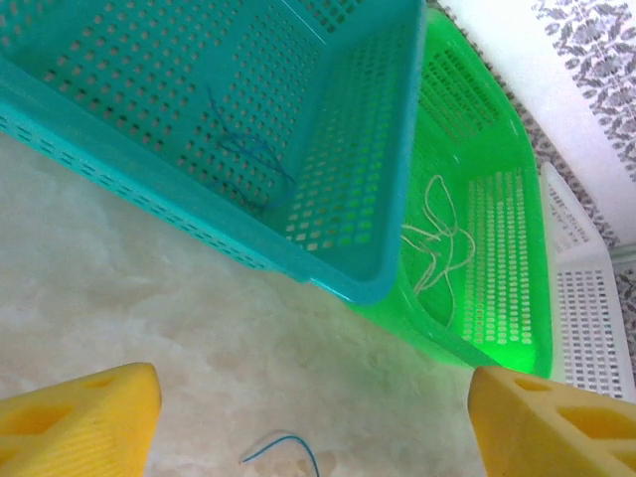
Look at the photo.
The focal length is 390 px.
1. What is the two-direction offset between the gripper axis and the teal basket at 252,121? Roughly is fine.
Just 5 cm to the left and 2 cm up.
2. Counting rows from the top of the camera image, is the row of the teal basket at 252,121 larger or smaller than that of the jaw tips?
The row number is smaller for the teal basket at 252,121.
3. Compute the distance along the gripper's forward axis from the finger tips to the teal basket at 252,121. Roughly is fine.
27 cm from the fingertips.
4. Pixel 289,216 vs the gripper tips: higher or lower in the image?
In the image, pixel 289,216 appears higher than the gripper tips.
